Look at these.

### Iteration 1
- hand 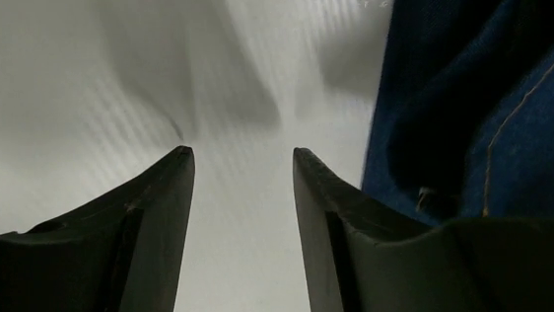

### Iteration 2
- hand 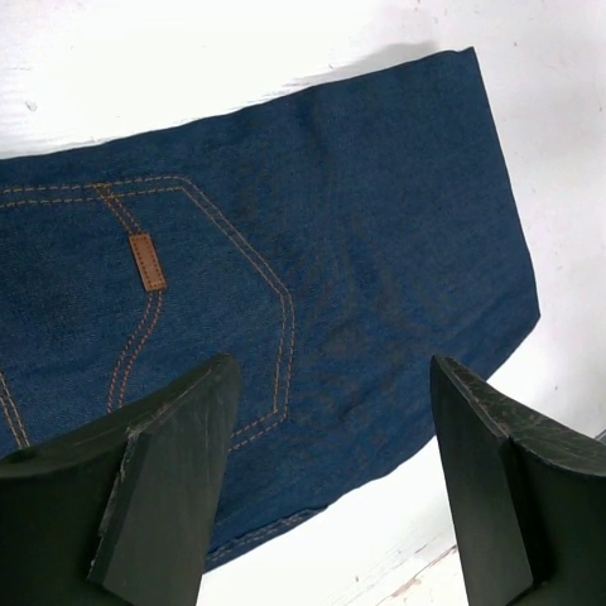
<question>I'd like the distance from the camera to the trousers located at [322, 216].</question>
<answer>29cm</answer>
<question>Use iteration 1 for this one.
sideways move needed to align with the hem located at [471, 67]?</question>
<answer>right: 9cm</answer>
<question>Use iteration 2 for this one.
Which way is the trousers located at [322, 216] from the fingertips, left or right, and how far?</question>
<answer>left: 1cm</answer>
